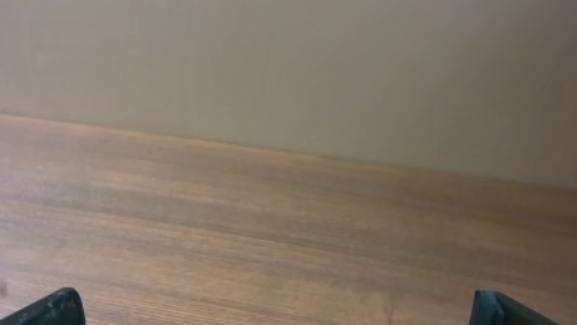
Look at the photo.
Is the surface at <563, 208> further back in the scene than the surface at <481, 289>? Yes
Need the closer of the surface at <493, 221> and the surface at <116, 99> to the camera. The surface at <493, 221>
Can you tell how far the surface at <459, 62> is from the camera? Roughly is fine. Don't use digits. Twenty-two inches
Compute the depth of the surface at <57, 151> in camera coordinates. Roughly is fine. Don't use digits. Twenty-two inches
